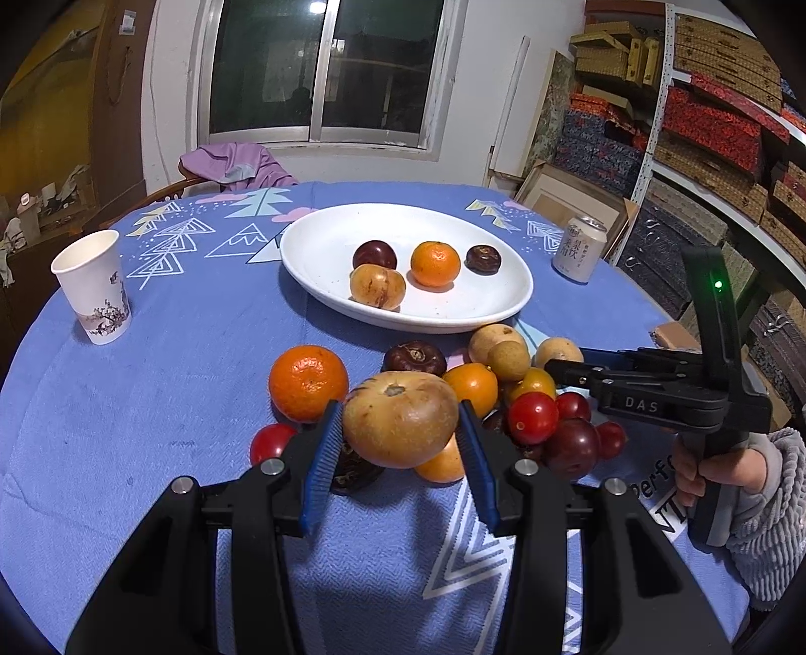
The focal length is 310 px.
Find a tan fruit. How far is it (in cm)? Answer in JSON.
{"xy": [401, 417], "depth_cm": 10.1}
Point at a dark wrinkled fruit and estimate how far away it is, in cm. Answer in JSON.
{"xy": [412, 355], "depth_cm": 20.8}
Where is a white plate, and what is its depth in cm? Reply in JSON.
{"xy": [317, 246], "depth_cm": 31.9}
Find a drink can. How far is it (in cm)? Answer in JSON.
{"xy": [583, 242], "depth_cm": 35.8}
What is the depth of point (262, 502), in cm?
6.2
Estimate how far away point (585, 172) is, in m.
1.199
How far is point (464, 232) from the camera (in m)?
0.386
